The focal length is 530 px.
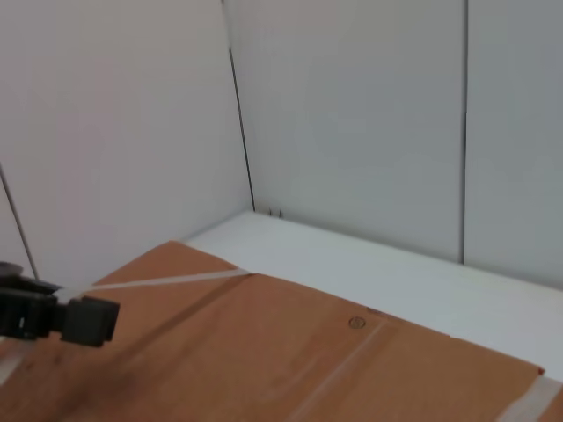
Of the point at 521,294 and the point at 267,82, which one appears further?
the point at 267,82

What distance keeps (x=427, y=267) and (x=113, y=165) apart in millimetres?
467

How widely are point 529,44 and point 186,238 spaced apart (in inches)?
22.97

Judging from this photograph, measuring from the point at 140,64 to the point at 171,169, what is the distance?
16.6cm

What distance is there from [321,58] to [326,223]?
10.71 inches

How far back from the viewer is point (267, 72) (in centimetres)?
85.3

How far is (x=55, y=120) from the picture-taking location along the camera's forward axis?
2.270 ft

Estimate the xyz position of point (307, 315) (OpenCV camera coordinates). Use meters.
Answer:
(0.024, 0.125, 0.645)

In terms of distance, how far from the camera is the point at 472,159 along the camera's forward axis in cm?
67.5

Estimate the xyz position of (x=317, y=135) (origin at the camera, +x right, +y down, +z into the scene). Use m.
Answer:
(0.046, -0.120, 0.834)

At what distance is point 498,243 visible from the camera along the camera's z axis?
69.6 cm

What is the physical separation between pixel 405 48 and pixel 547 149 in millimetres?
211

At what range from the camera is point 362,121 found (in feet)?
2.510

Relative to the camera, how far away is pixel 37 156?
0.684 metres

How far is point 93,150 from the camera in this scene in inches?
29.16

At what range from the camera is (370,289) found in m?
0.701

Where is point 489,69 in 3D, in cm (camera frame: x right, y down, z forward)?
(23.3, -16.4, 61.9)

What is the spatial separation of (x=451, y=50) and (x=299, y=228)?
0.387 metres

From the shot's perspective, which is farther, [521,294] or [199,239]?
[199,239]

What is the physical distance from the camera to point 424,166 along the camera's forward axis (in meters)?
0.726
